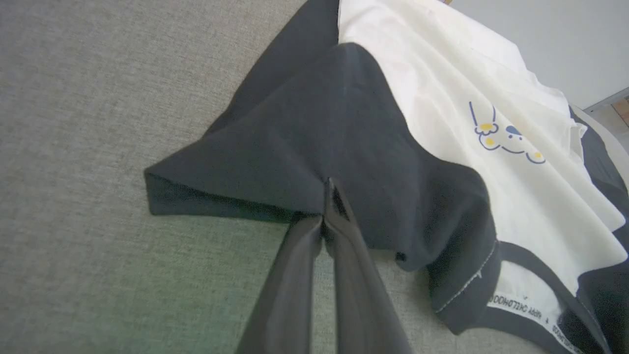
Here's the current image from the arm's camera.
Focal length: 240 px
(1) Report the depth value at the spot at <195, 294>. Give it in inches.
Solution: approx. 4.0 in
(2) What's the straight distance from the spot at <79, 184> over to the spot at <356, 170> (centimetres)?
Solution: approx. 13.5 cm
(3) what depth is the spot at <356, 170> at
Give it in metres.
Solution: approx. 0.148 m
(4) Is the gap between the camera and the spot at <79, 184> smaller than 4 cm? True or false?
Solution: false
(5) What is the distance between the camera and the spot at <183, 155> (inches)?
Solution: approx. 4.5 in
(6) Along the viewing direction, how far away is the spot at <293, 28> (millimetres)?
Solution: approx. 178 mm
